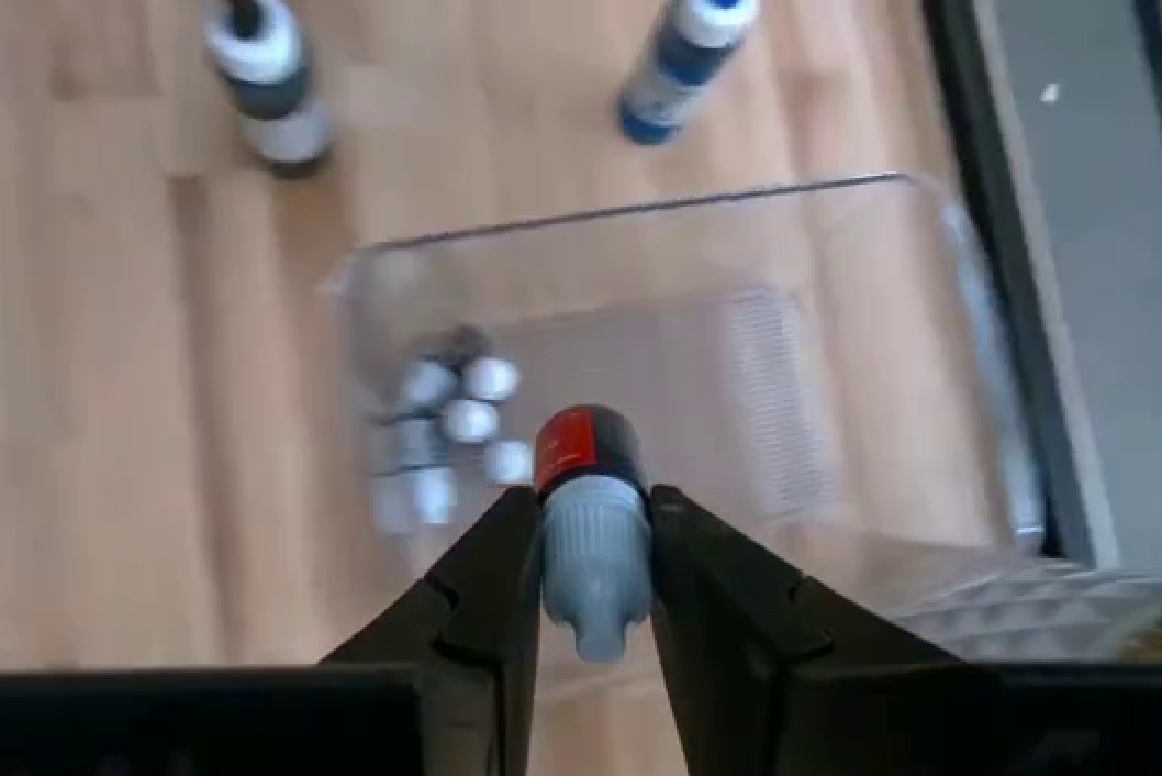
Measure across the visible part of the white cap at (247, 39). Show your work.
Real size ≈ 3.0 cm
Opposite edges: (208, 42), (300, 37)
Size in the image = √((300 − 208)² + (42 − 37)²) = 92 px
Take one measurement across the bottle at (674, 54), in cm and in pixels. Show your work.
Real size ≈ 3.1 cm
Opposite edges: (651, 40), (712, 78)
Size in the image = √((712 − 651)² + (78 − 40)²) = 72 px
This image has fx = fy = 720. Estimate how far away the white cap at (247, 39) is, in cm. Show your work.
Distance from the camera = focal length × real size ÷ size in the image = 720 × 3.0 ÷ 92 = 23.5 cm
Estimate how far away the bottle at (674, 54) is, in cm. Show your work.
Distance from the camera = focal length × real size ÷ size in the image = 720 × 3.1 ÷ 72 = 31.0 cm
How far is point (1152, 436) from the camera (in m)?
0.437
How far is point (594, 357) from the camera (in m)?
0.347
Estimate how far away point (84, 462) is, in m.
0.306
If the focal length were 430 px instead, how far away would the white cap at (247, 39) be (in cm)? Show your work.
Distance from the camera = focal length × real size ÷ size in the image = 430 × 3.0 ÷ 92 = 14.0 cm
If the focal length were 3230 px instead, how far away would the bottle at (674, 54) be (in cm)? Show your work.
Distance from the camera = focal length × real size ÷ size in the image = 3230 × 3.1 ÷ 72 = 139.1 cm
